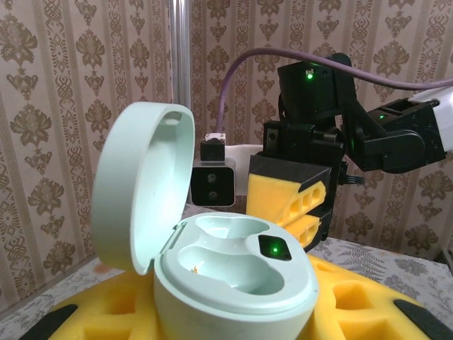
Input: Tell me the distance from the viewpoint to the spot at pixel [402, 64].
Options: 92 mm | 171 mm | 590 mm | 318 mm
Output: 590 mm
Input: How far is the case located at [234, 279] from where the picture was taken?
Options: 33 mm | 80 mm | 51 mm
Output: 80 mm
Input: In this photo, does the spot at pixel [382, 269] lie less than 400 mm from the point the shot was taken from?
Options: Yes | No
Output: No
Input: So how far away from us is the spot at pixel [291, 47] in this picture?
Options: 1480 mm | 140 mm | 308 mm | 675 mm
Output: 675 mm
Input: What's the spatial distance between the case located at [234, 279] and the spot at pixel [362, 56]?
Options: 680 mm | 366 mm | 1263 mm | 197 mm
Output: 680 mm
